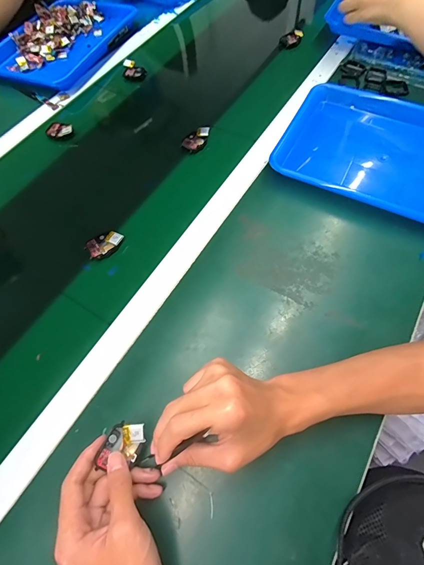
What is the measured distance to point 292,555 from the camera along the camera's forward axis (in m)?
0.30

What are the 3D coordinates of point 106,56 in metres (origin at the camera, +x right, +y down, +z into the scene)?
(-0.242, -0.518, 0.715)

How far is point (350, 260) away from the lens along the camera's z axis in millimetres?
444

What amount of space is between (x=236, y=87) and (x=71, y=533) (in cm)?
269.5

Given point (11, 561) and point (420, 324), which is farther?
point (420, 324)

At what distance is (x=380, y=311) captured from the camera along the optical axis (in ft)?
1.34

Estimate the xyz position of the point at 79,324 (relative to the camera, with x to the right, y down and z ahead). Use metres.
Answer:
(-0.180, 0.057, 0.424)

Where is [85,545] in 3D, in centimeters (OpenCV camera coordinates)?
(-10.3, 21.5, 25.4)

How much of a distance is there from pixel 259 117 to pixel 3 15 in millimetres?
673

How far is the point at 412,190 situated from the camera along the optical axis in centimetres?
50.3

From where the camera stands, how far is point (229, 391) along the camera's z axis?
268 millimetres

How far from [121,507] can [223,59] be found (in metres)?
2.65

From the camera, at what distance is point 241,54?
216.7cm

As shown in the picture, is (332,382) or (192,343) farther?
(192,343)

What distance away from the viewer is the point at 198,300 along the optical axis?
16.77 inches

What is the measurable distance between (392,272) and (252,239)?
7.84 inches

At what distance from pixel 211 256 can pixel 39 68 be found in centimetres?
63.2

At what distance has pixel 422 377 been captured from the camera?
32.0 cm

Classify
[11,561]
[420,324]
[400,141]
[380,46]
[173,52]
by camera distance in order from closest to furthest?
[11,561] → [400,141] → [380,46] → [420,324] → [173,52]

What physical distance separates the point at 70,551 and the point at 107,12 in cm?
104.0

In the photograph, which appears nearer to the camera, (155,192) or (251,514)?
(251,514)

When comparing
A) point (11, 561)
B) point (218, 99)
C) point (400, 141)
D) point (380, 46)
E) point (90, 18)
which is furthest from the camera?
point (218, 99)

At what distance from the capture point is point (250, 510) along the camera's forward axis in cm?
32.1
